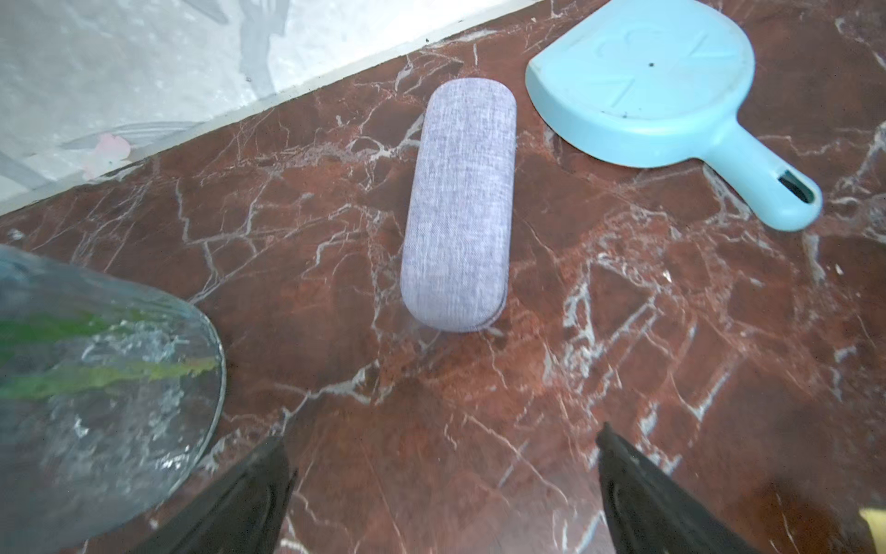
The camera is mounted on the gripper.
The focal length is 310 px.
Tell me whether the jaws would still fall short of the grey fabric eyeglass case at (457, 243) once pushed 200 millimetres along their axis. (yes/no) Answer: No.
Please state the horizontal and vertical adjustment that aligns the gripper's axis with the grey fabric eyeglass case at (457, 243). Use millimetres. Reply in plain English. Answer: The alignment correction needed for the grey fabric eyeglass case at (457, 243) in the tool frame is 9 millimetres to the right and 25 millimetres up.
